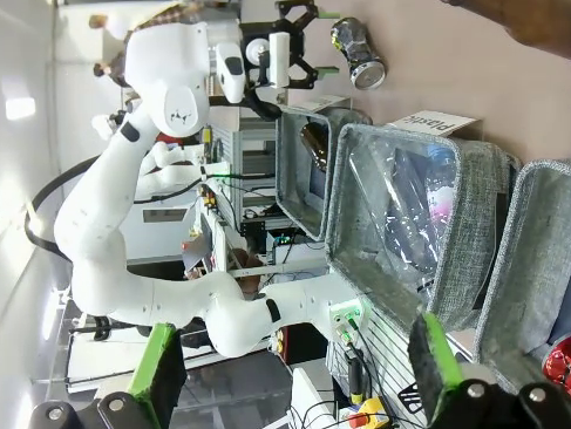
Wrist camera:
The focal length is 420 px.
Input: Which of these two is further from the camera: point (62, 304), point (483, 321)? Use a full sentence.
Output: Of point (62, 304) and point (483, 321), the one farther from the camera is point (62, 304).
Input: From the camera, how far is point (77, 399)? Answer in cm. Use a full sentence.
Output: Along the camera's viewing axis, point (77, 399) is 330.2 centimetres out.
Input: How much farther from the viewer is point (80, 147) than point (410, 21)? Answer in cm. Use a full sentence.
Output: Measured from the camera, point (80, 147) sits behind point (410, 21) by 477.5 centimetres.
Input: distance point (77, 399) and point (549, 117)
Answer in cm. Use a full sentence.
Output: The 3D distance between point (77, 399) and point (549, 117) comes to 404.9 centimetres.
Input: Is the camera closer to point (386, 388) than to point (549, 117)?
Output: no
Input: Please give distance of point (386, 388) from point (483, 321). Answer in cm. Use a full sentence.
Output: The distance of point (386, 388) from point (483, 321) is about 67.3 centimetres.
